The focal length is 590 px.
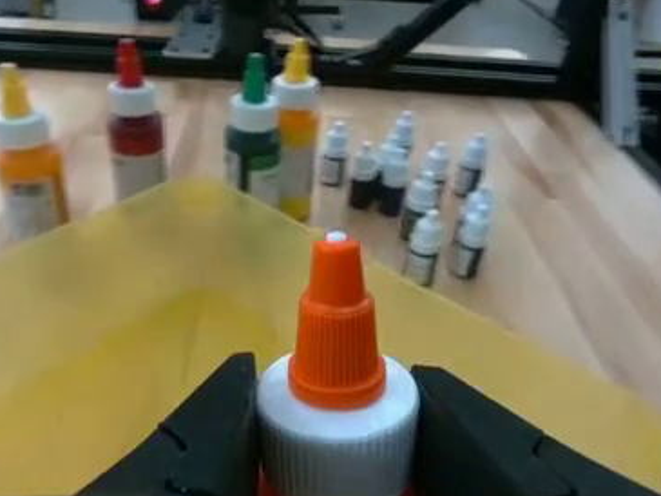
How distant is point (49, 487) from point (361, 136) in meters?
0.399

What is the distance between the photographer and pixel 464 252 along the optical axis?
0.371 meters

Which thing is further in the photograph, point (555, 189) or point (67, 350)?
point (555, 189)

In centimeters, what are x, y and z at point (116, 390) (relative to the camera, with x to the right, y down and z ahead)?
(-10.3, 6.8, 27.2)

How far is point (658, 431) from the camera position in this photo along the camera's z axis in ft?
0.671

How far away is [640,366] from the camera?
328 mm

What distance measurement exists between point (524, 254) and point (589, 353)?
3.75 inches

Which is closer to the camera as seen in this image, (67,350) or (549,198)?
(67,350)

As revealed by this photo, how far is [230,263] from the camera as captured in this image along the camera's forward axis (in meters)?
0.333

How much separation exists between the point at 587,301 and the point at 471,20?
4071mm

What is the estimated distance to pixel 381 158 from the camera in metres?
0.435

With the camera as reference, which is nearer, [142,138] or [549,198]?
[142,138]

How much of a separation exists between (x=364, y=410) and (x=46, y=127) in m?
0.276

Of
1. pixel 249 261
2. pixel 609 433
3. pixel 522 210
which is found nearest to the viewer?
pixel 609 433

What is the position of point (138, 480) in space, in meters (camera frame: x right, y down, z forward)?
(-0.020, 0.024, 0.058)

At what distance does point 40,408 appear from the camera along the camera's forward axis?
25.9 cm

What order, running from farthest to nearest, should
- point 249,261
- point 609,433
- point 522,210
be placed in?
point 522,210 > point 249,261 > point 609,433

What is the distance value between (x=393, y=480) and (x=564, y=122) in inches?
23.47

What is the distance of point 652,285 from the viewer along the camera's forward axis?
0.394 meters

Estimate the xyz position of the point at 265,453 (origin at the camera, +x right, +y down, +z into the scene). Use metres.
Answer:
(-0.010, 0.032, 0.088)

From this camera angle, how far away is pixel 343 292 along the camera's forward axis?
85mm

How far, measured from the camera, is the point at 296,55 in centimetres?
36.4
